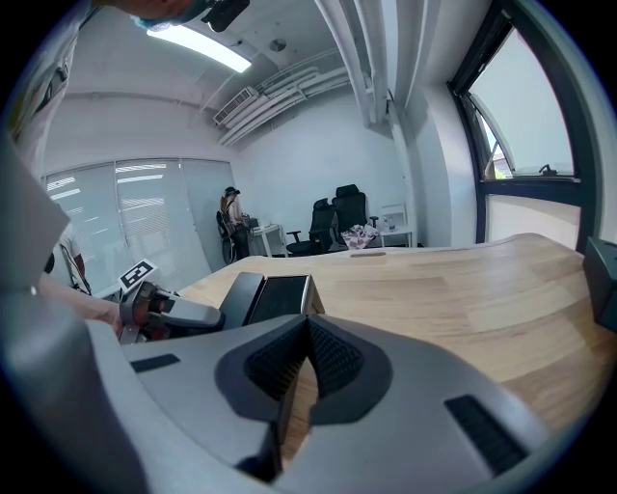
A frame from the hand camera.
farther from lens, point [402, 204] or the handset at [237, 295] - Point [402, 204]
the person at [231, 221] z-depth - 212cm
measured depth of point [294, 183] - 259cm
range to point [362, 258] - 45cm
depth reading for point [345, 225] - 221cm
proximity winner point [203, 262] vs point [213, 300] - Point [213, 300]
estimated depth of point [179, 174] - 189cm
